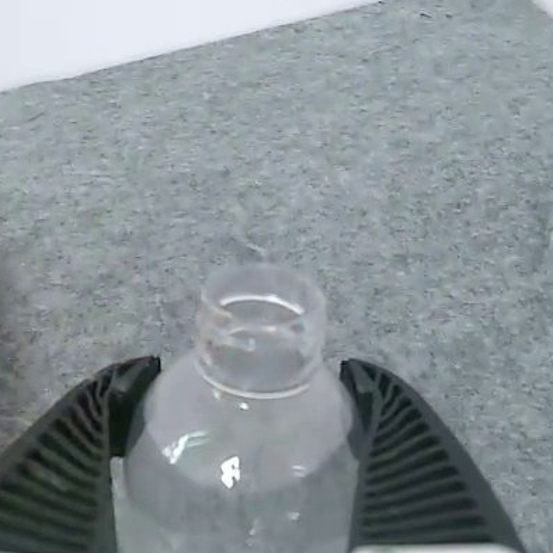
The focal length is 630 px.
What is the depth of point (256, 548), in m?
0.109
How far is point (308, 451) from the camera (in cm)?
11.0
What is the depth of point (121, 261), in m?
0.337
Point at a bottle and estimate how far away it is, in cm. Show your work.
Pixel: (239, 466)
Edges: (134, 421), (354, 421)
Apparent size = 354 − 134 = 220 px
Real size ≈ 4.0 cm
Distance = focal length × real size / apparent size = 630 × 4.0 / 220 = 11.5 cm
